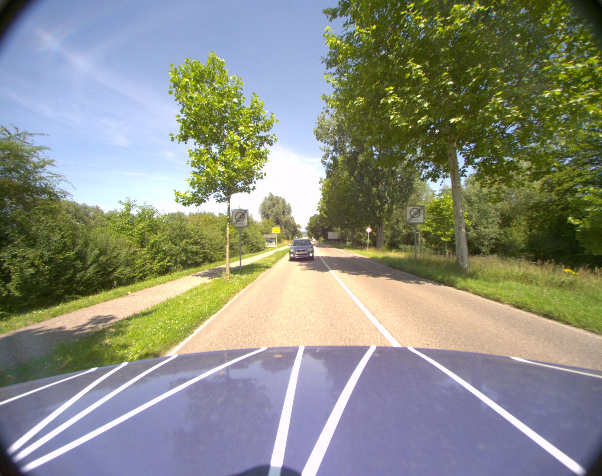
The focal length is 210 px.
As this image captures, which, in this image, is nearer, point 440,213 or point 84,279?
point 84,279

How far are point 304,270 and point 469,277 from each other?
22.7ft

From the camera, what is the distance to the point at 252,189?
353 inches

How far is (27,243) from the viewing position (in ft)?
19.0

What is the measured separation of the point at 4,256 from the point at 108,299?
2591 mm

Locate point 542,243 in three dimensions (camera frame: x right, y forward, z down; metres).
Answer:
(20.03, 17.62, 0.24)

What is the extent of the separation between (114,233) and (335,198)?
39244 mm

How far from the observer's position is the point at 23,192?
20.9 ft

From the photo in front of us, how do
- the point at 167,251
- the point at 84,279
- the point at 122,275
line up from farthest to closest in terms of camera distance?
the point at 167,251
the point at 122,275
the point at 84,279

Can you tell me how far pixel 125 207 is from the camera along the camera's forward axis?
1197cm

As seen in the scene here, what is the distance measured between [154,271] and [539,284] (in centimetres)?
1512

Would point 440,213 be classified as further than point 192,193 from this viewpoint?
Yes

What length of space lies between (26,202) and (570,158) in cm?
3175

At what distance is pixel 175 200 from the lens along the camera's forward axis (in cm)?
831

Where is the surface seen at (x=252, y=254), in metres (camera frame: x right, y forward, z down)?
(-6.02, 25.58, 1.71)

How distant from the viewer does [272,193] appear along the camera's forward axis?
79.1m

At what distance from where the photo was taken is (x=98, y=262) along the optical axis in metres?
7.63

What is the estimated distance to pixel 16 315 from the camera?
567 centimetres

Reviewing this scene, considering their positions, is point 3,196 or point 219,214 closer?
point 3,196

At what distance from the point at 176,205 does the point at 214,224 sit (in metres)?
13.8

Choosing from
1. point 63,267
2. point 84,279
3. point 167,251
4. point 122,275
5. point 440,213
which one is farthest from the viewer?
point 440,213

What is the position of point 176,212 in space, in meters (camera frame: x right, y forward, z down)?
(-7.64, 12.89, -1.69)

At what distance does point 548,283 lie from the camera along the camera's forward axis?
583cm
